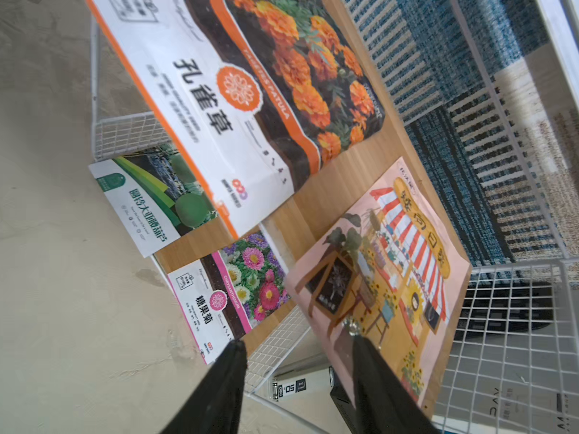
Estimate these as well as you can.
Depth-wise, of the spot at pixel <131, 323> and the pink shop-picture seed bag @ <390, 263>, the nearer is the pink shop-picture seed bag @ <390, 263>.
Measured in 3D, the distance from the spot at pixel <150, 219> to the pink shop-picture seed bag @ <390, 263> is 280 millimetres.
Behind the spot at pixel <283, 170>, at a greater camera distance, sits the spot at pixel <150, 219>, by 183 millimetres.
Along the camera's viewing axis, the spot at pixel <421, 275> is 177 millimetres out.
